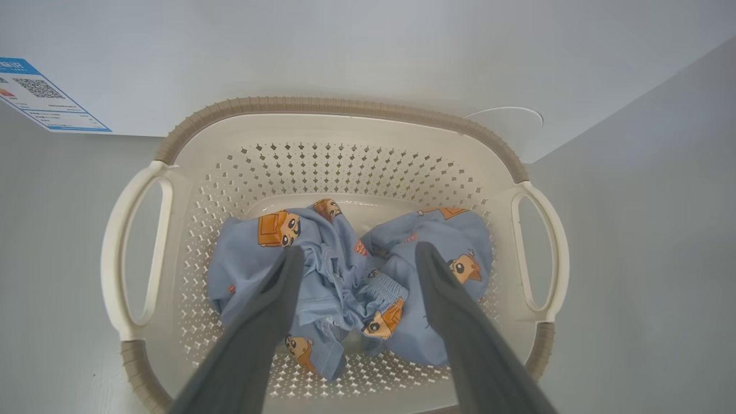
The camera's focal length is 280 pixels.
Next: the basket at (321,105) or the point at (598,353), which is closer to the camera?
The basket at (321,105)
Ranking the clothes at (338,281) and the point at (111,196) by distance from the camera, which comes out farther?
The point at (111,196)
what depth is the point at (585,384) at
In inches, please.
12.6 inches
